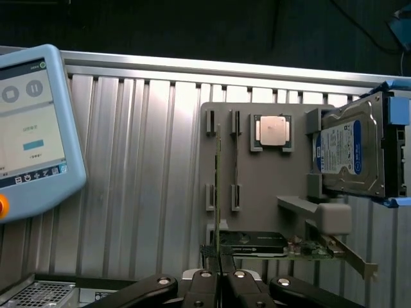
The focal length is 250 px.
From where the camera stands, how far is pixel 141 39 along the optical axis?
1263 mm

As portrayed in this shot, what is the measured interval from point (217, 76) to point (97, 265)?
0.336 m

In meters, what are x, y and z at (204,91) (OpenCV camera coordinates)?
(0.000, -0.101, 0.391)

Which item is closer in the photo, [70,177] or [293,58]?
[70,177]

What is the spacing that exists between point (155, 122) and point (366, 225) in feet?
1.192

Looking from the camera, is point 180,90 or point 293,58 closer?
point 180,90

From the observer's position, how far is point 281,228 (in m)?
0.375

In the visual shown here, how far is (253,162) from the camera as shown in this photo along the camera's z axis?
0.377 metres

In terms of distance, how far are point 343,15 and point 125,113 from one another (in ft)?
4.753

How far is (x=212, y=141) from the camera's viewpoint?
378 millimetres

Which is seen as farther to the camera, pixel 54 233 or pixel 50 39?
pixel 50 39

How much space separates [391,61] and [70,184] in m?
1.627

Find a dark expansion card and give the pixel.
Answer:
[257,242]

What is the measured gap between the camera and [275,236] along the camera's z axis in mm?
330

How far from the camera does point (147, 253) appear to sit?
1.223 feet

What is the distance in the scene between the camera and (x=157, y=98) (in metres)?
0.389

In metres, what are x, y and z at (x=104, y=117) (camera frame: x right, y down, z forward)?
(-0.153, -0.061, 0.384)

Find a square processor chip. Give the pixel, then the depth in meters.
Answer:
(273, 131), 0.368 meters

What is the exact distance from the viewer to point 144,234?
1.228 feet
